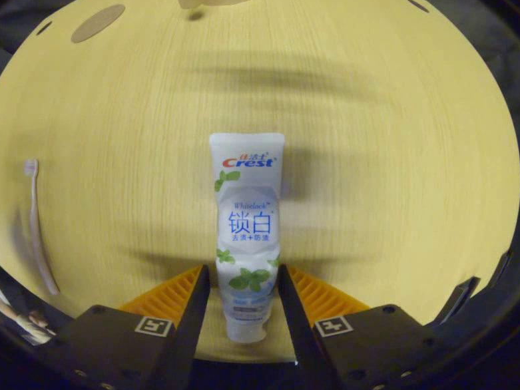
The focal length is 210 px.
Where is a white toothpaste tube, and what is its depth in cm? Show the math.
Pixel: (248, 219)
Opposite edges: (217, 238), (278, 239)
Span in pixels = sqrt((278 - 217)^2 + (239 - 238)^2) = 61 px
True span ≈ 3.4 cm
Distance = focal length * true span / span in pixels = 210 * 3.4 / 61 = 11.7 cm
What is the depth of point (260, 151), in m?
0.113
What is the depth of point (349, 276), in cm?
12.9
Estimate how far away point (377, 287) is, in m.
0.126
